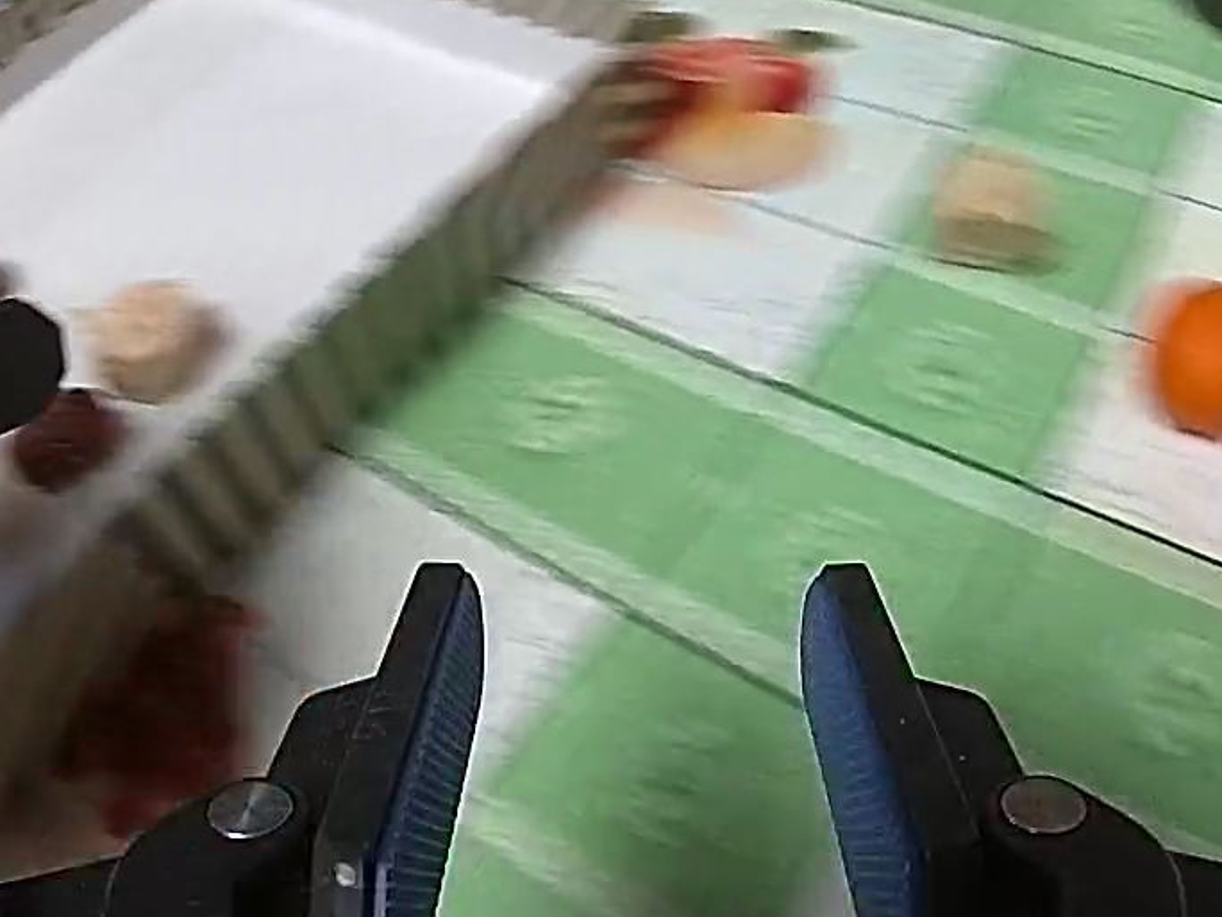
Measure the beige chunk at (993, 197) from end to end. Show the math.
True size ≈ 2.6 cm
Edges: (993, 151), (993, 269)
Apparent size = 269 - 151 = 118 px
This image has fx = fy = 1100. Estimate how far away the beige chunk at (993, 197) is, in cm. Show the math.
Distance from the camera = focal length * true size / apparent size = 1100 * 2.6 / 118 = 24.2 cm
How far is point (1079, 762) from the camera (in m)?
0.16
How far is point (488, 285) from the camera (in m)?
0.26
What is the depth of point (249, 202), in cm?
29.6
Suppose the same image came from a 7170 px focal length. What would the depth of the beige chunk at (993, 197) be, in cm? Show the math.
Distance from the camera = focal length * true size / apparent size = 7170 * 2.6 / 118 = 158.0 cm
